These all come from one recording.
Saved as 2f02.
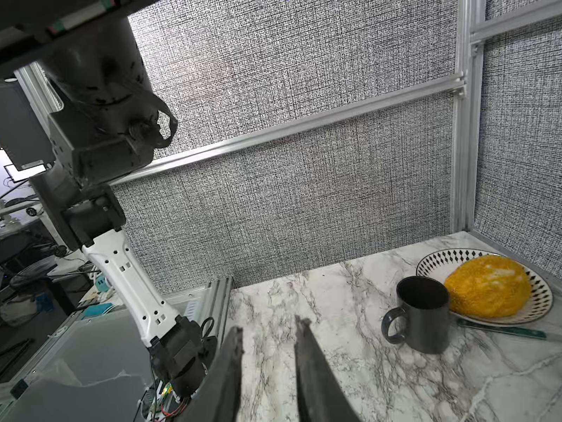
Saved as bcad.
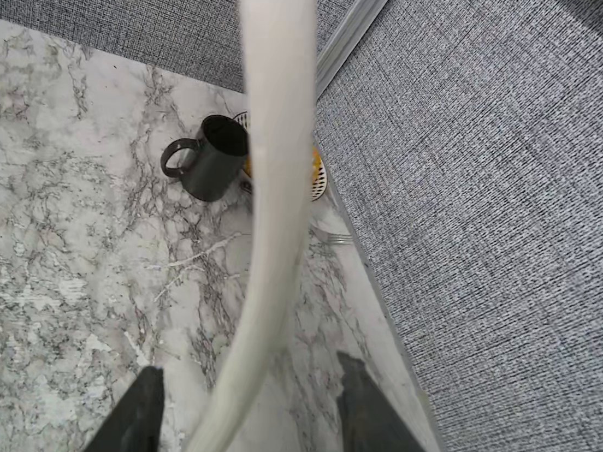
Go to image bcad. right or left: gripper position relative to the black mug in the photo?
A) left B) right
B) right
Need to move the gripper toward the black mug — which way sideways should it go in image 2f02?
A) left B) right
B) right
